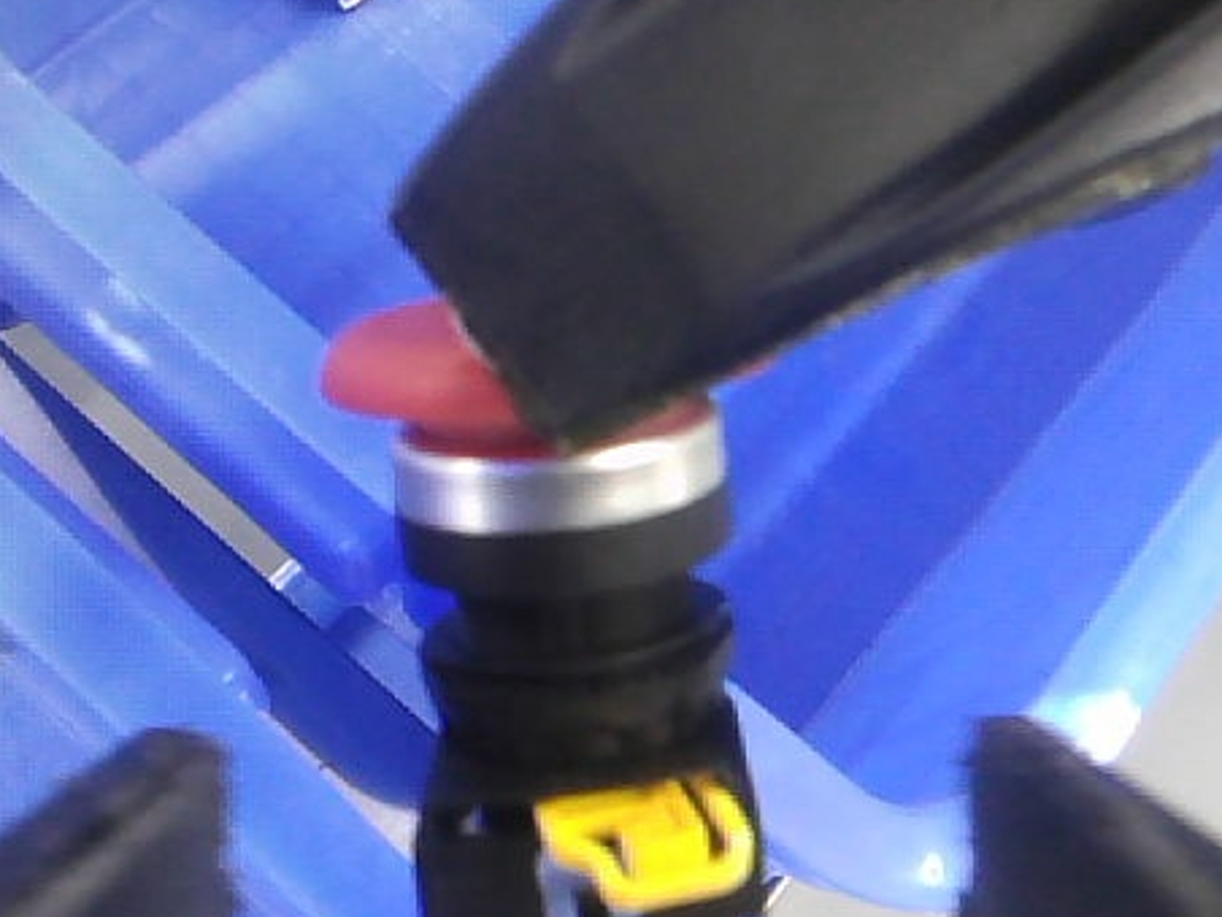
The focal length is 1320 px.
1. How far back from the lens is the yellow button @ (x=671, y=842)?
10.8 centimeters.
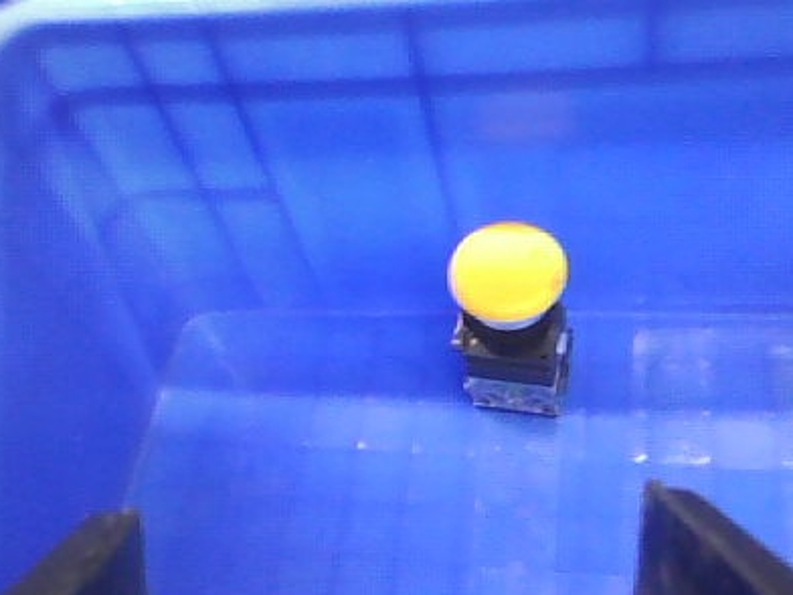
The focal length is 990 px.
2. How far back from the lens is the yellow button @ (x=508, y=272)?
32.6 centimeters.
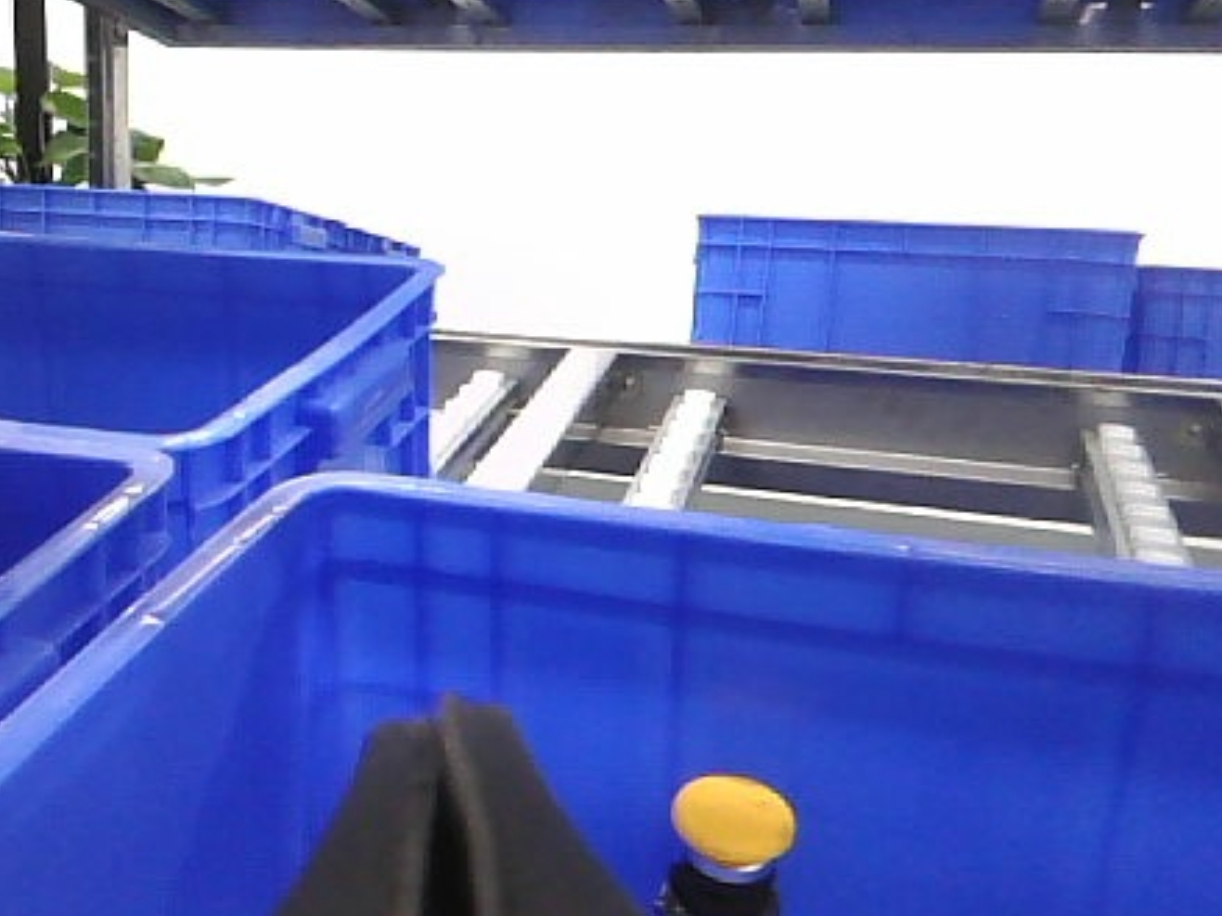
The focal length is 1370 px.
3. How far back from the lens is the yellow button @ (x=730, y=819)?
43.8 centimeters.
